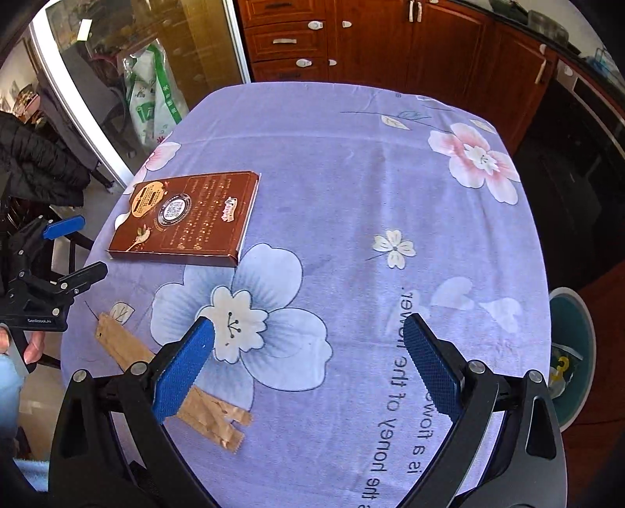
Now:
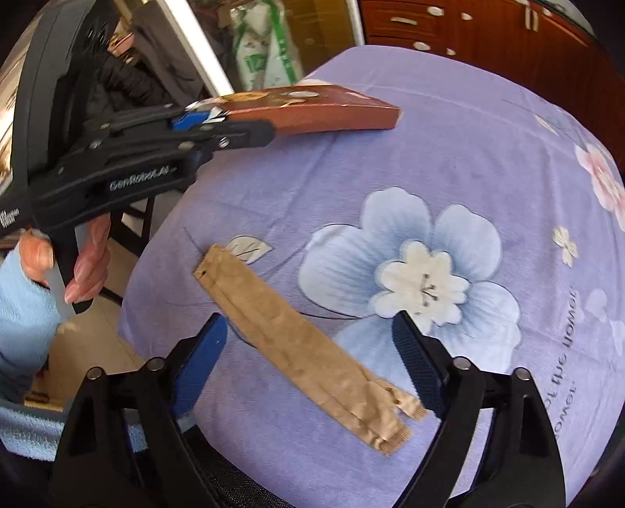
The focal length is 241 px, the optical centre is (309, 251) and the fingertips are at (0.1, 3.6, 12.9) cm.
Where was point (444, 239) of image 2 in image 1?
[244, 279]
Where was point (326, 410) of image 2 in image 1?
[185, 421]
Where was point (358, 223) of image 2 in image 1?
[182, 280]
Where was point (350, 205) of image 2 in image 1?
[177, 266]
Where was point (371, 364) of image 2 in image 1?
[203, 385]
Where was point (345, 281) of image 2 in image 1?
[177, 327]
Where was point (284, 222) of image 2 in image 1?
[138, 287]
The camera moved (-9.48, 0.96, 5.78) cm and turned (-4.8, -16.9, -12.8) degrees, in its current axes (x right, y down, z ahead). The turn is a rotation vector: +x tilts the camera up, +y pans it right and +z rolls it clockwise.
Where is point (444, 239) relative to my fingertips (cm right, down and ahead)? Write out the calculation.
Match in image 1: (244, 279)
Lens distortion: too large to triangulate
Estimated depth ≈ 15.4 cm
Right of the camera ≈ 9.7 cm
Down from the camera ≈ -0.9 cm
From the fingertips = (right, down, depth) − fingertips = (9.7, -0.9, 15.4) − (0.1, 3.6, 12.9) = (9.6, -4.5, 2.5) cm
Would the fingertips close on that exact spot? no
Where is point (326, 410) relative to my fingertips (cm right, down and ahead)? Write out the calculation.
Match in image 1: (185, 421)
Lens distortion: too large to triangulate
Estimated depth ≈ 12.4 cm
Right of the camera ≈ 1.0 cm
Down from the camera ≈ 9.8 cm
From the fingertips = (right, down, depth) − fingertips = (1.0, 9.8, 12.4) − (0.1, 3.6, 12.9) = (0.9, 6.2, -0.5) cm
Would the fingertips close on that exact spot? no
